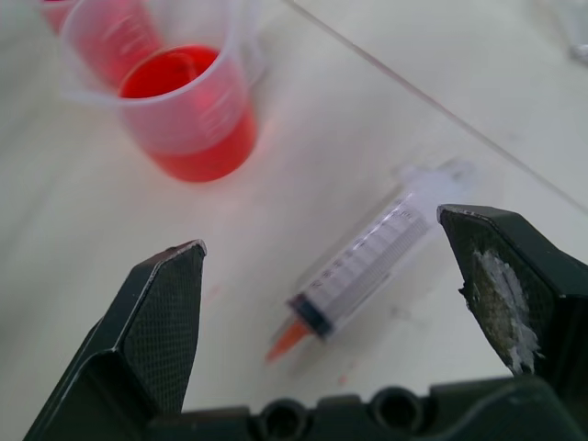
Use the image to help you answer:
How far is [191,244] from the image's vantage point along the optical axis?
0.323 ft

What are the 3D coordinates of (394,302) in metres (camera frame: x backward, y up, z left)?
(-0.231, -0.053, -0.068)

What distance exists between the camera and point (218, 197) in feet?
0.832

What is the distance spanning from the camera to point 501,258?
2.82 inches

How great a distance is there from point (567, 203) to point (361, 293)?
0.582 feet

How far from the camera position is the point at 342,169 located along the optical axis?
0.265 meters

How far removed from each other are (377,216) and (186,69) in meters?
0.158

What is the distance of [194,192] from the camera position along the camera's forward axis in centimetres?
25.4

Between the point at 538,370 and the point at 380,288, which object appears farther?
the point at 380,288

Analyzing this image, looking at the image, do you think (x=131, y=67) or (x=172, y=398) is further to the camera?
(x=131, y=67)

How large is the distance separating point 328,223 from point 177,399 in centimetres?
18.6

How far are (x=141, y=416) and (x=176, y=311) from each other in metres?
0.021

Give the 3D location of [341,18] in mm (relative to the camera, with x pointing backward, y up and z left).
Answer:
(-308, 173, -45)

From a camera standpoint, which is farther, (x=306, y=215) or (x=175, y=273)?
(x=306, y=215)

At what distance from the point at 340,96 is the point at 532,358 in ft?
0.841

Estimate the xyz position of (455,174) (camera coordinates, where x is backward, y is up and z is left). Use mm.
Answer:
(-265, 34, -122)

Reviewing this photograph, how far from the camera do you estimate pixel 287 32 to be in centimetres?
30.3

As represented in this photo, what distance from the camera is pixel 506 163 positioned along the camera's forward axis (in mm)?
274

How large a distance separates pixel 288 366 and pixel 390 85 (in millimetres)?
226

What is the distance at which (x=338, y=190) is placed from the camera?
0.849ft

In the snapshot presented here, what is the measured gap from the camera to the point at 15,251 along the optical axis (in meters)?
0.239
